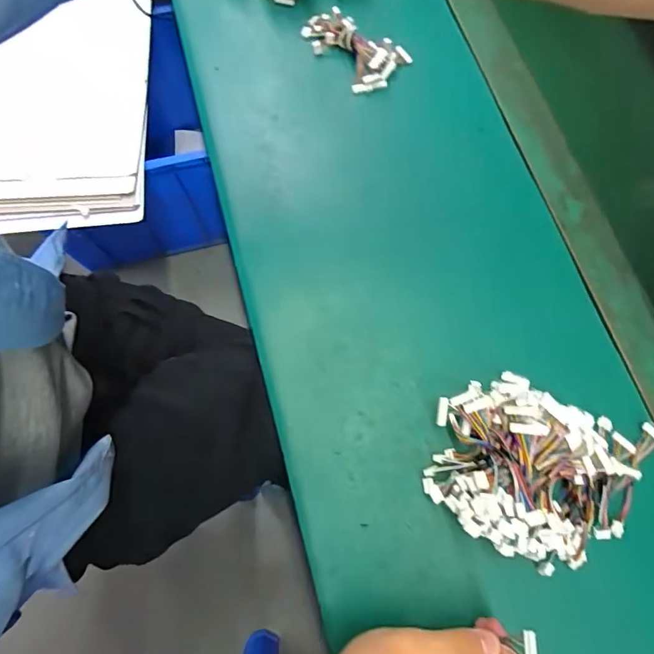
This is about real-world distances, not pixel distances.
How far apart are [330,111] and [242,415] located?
336 mm

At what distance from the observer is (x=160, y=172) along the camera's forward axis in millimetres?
912

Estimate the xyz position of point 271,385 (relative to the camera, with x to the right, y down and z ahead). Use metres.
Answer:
(-0.049, 0.051, 0.392)

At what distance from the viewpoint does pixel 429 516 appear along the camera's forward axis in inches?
14.23

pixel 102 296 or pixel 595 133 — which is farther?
pixel 102 296

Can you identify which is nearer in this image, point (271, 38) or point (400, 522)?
point (400, 522)

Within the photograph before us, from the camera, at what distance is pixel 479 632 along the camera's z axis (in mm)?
296

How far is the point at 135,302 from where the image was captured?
54.2 centimetres

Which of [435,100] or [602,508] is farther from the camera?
[435,100]

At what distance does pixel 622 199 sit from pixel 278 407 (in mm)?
418

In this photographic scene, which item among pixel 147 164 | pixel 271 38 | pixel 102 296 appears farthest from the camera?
pixel 147 164

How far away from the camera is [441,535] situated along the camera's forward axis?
358 mm

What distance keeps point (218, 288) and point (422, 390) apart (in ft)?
3.249

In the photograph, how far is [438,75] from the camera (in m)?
0.473

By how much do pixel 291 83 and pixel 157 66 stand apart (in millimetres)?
891

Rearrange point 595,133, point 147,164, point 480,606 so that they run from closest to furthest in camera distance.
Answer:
point 480,606, point 595,133, point 147,164

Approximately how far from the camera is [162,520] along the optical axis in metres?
0.489

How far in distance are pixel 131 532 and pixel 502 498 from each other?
39.1cm

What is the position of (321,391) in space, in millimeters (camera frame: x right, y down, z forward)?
(-4, 56, 383)

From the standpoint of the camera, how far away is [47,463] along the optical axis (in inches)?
13.64

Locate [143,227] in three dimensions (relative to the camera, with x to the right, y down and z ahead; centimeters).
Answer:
(-43.6, -23.8, 104.8)

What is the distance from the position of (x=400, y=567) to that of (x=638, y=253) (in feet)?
1.351

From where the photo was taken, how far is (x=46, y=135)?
2.824 feet
